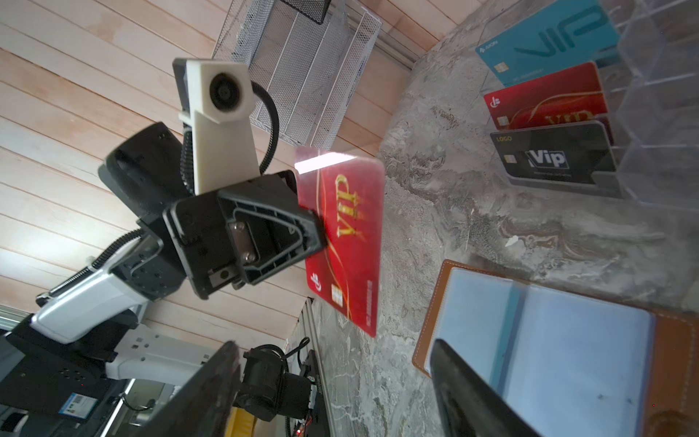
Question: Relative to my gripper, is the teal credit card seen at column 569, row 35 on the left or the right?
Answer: right

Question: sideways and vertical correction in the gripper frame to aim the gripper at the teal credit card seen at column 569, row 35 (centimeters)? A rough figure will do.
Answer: right: 16 centimeters; up: 11 centimeters

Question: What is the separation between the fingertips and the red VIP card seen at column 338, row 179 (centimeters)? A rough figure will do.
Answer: approximately 6 centimeters

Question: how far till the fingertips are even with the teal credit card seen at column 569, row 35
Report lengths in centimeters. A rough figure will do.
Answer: approximately 13 centimeters

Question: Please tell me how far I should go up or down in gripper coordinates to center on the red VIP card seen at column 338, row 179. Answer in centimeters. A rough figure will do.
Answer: up: 5 centimeters

